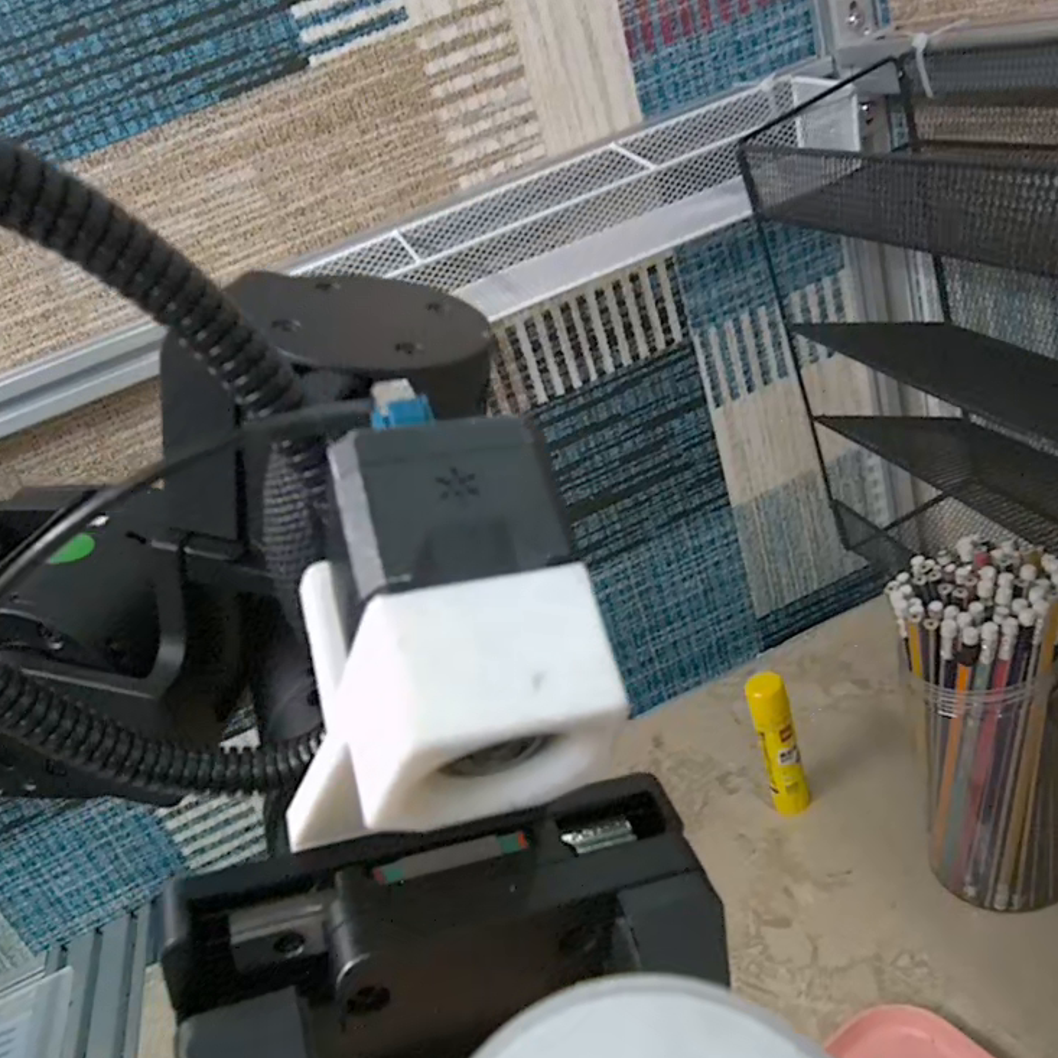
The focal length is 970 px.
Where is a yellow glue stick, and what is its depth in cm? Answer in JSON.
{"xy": [764, 689], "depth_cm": 63.3}
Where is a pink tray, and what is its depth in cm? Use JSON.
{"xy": [899, 1050], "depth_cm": 50.8}
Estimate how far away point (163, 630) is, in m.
0.244
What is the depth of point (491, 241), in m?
0.664
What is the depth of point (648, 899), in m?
0.190
